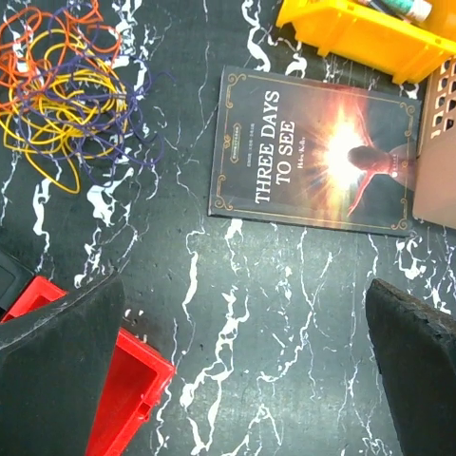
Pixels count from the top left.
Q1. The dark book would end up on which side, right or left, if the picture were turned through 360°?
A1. Right.

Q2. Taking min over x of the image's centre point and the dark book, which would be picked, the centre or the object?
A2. The centre.

